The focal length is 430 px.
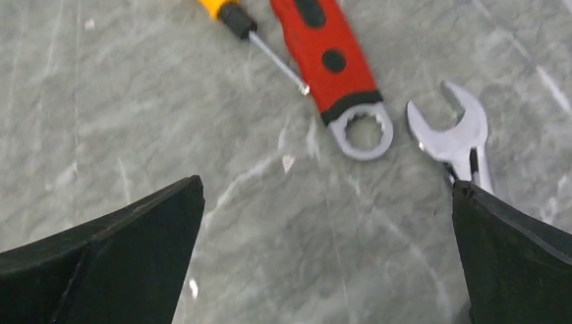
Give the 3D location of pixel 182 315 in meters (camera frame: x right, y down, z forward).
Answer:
(-0.046, 0.070, 0.206)

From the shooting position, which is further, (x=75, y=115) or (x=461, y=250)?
(x=75, y=115)

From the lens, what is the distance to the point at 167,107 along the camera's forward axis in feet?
0.757

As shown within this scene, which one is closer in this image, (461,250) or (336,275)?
(461,250)

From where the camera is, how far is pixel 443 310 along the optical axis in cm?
20.1

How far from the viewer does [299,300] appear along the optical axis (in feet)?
0.673

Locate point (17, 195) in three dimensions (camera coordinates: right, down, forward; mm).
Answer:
(-127, 16, 222)

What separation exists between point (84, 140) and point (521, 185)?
228 millimetres

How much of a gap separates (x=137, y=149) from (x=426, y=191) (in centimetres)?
14.9

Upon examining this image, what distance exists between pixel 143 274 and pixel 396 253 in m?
0.132

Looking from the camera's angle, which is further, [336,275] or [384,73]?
[384,73]

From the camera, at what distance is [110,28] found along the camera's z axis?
9.57 inches

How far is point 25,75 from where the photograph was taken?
23.8 centimetres

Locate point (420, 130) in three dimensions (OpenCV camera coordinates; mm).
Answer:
(71, -17, 219)

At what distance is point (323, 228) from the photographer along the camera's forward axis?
0.699 feet

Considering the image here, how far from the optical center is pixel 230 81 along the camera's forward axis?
0.765 ft

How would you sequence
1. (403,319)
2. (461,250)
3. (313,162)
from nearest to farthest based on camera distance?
(461,250), (403,319), (313,162)

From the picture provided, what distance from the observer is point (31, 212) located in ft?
0.721

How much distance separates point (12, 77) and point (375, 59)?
0.631 feet

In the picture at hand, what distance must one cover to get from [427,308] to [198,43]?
18.3 centimetres

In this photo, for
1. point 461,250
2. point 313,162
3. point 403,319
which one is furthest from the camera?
point 313,162

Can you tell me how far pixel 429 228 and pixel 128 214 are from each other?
0.490 feet

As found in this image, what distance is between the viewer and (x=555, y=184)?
0.214 m
